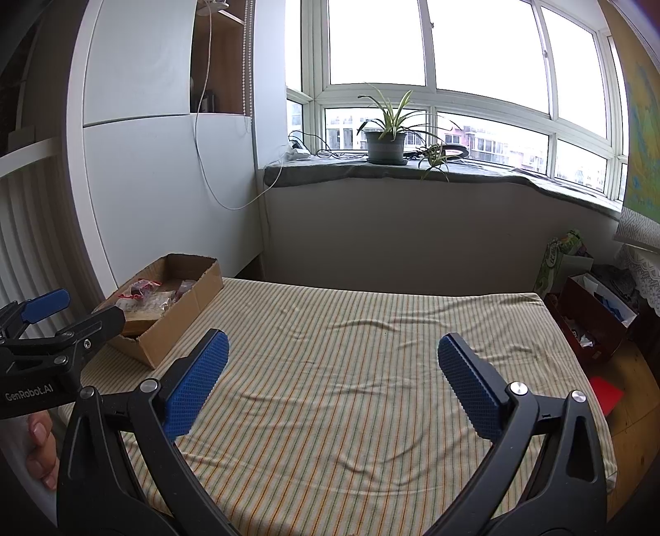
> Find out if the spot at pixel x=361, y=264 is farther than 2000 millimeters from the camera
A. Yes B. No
B.
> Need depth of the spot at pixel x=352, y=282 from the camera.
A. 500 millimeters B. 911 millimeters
B.
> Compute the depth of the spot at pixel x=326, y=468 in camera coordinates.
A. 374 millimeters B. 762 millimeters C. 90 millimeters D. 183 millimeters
D.
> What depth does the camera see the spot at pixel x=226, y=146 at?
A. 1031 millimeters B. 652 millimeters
B.
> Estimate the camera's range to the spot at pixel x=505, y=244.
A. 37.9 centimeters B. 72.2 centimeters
B.
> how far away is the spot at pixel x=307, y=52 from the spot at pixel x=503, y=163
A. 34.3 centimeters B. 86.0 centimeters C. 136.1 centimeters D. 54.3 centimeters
C.
